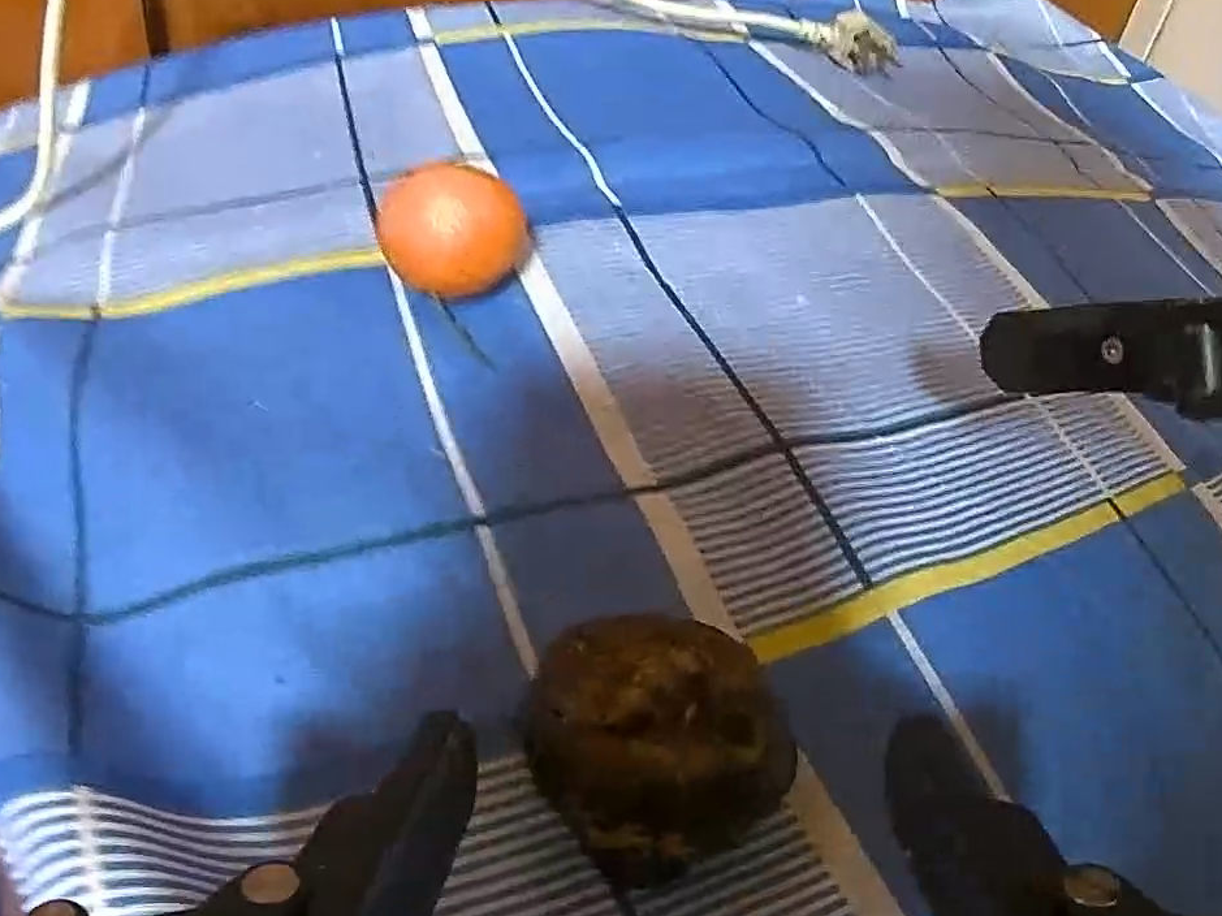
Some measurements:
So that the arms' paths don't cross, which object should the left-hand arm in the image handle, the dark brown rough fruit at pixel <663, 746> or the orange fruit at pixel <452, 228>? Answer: the orange fruit
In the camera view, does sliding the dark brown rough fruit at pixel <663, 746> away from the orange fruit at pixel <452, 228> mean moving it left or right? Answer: right
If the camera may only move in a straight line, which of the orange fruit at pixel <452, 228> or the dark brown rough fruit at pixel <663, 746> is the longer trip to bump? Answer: the orange fruit
